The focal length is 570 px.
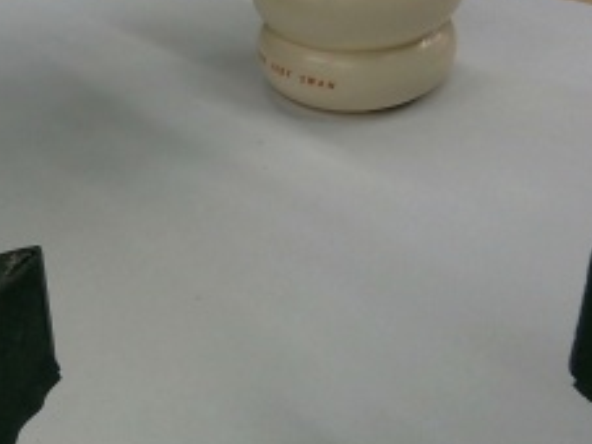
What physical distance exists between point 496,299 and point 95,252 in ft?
0.488

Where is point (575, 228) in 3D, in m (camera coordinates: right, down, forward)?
(0.105, 0.003, 0.220)

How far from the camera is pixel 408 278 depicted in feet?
0.668

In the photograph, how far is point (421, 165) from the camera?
253 mm

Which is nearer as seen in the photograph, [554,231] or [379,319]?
[379,319]

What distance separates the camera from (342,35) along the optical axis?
25.2 cm

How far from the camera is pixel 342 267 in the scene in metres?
0.208

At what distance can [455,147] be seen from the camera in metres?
0.262

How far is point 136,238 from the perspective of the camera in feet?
0.731

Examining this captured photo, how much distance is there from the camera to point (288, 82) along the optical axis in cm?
27.9

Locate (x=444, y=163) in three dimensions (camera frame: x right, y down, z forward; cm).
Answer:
(6.5, -2.6, 25.3)

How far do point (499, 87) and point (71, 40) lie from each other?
10.45 inches

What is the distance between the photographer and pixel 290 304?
0.196 metres

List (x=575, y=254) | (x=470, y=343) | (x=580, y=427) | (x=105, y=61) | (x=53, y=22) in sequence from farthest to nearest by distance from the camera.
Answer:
1. (x=53, y=22)
2. (x=105, y=61)
3. (x=575, y=254)
4. (x=470, y=343)
5. (x=580, y=427)

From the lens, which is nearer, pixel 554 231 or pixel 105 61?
pixel 554 231

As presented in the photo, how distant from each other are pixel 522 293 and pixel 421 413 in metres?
0.060

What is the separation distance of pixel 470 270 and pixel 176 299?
105mm

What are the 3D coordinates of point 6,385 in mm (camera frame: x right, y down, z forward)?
(-38, 22, 72)

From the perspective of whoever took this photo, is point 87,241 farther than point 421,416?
Yes

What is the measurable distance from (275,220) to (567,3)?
27.1cm

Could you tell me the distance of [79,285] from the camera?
0.671ft

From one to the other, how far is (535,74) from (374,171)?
0.402 feet

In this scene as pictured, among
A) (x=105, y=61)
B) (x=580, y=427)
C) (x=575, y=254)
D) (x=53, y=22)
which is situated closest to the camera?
(x=580, y=427)
